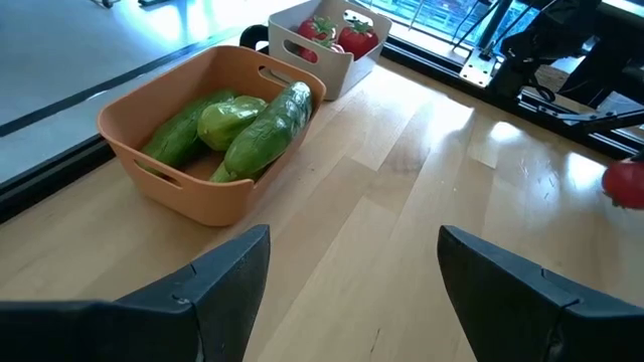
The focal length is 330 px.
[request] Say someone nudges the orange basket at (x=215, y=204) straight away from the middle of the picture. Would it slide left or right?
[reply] left
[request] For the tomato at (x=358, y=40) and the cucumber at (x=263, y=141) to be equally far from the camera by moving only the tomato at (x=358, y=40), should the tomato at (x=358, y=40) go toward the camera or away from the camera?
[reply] toward the camera
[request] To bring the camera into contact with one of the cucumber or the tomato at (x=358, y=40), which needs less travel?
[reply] the cucumber
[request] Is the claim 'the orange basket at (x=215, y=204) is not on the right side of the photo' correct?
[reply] yes
